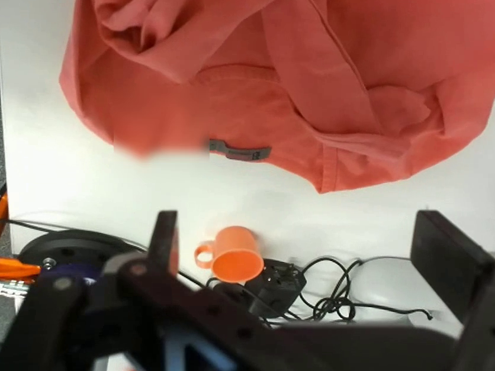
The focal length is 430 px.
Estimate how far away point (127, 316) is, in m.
0.11
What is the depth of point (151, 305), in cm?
10.0
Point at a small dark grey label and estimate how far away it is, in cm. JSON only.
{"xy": [241, 151], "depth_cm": 41.7}
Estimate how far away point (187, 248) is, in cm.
53.0
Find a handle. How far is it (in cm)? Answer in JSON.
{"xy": [198, 252], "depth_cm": 51.5}
